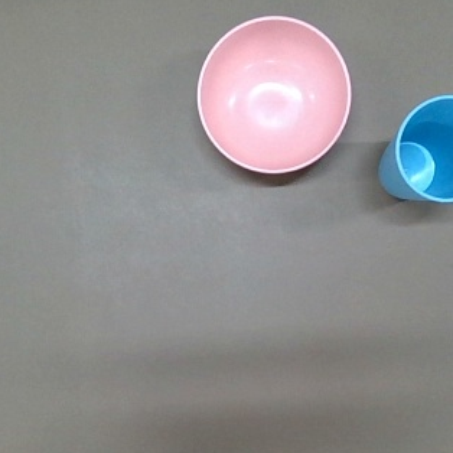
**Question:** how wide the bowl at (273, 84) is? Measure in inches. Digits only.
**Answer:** 5.3

